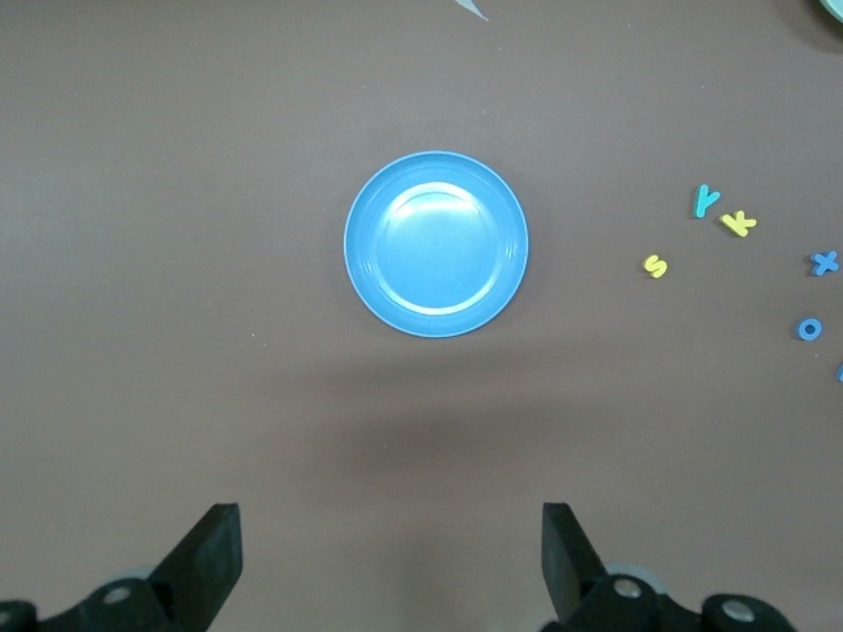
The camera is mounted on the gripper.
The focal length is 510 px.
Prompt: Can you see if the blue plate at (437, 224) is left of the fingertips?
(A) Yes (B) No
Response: B

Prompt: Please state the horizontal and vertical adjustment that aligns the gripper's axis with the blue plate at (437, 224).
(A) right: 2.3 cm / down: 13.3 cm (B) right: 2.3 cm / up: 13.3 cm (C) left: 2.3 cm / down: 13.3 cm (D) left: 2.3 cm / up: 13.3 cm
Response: B

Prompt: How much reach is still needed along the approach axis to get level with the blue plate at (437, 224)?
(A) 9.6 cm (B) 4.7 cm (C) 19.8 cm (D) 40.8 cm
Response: D

